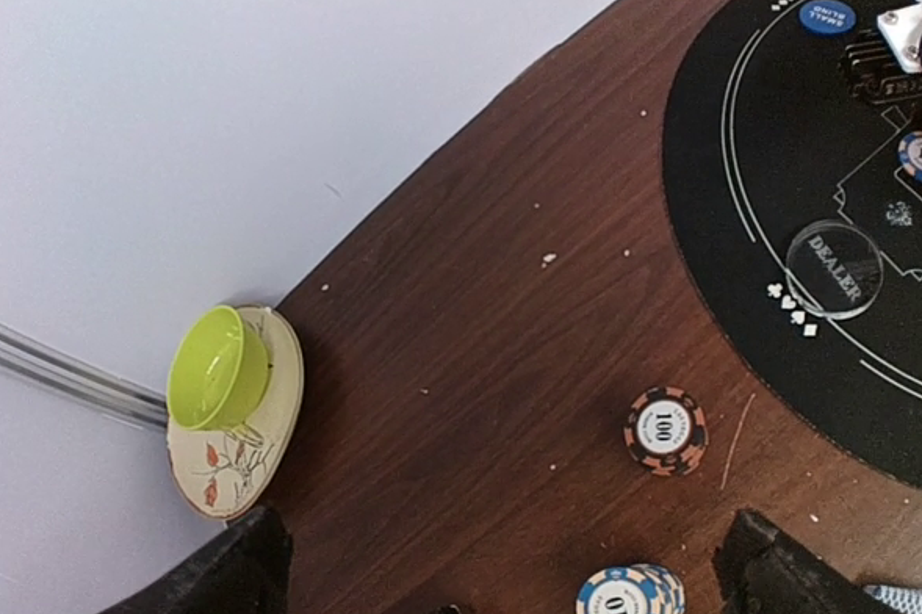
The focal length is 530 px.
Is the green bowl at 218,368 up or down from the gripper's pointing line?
down
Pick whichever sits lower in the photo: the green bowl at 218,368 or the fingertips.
the fingertips
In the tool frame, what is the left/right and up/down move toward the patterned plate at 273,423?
left by 19.1 cm; down by 19.2 cm
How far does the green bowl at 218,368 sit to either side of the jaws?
left by 26.4 cm
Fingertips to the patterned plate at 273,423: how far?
approximately 36.8 cm
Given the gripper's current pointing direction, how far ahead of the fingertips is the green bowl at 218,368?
approximately 29.7 cm
